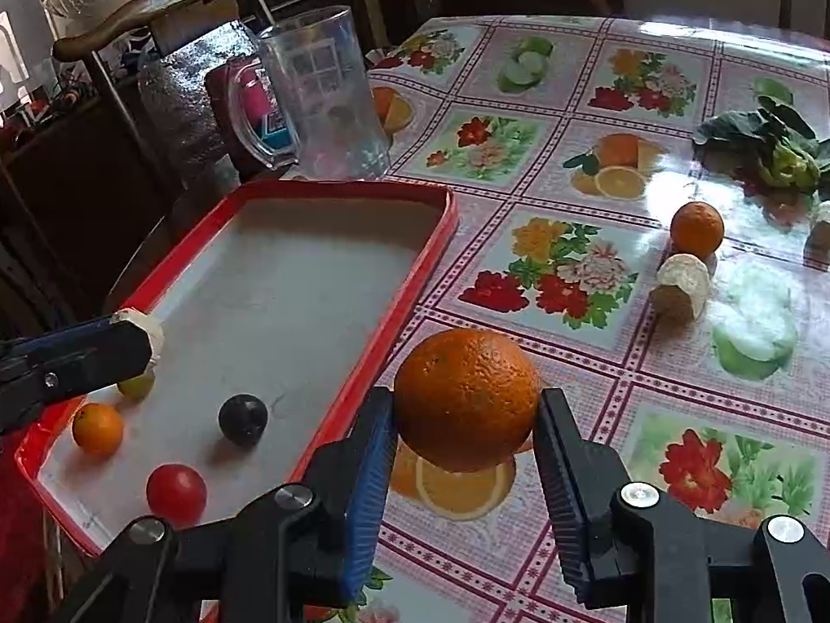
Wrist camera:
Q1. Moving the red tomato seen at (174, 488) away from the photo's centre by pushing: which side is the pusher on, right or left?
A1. Right.

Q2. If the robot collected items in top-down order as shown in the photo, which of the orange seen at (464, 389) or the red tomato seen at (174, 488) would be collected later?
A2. The red tomato.

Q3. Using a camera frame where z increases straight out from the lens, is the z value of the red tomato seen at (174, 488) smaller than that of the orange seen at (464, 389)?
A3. No.

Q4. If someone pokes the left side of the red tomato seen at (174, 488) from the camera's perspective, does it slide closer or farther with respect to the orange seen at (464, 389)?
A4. Closer.

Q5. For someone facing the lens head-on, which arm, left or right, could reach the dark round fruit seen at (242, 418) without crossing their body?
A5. Right.

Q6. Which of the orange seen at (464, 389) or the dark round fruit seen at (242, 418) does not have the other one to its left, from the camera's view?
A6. The dark round fruit.

